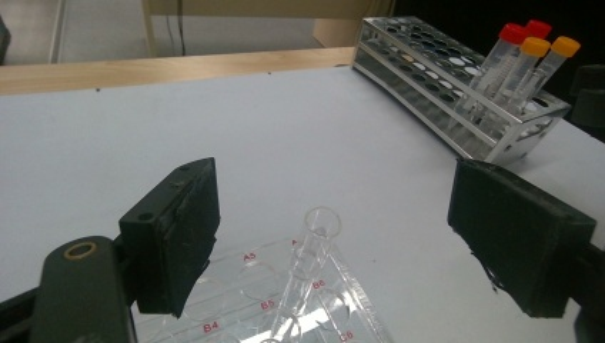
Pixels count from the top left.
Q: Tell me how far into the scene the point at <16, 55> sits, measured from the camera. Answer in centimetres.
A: I'd estimate 153.5 centimetres.
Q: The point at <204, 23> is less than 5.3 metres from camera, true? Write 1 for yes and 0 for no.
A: 1
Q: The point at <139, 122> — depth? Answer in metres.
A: About 0.304 metres from the camera.
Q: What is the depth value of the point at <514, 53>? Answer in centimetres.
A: It's roughly 29.2 centimetres from the lens.
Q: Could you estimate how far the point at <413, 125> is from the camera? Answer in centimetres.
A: 38.2 centimetres.
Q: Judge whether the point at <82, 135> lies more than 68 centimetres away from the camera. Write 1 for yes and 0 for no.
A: 0
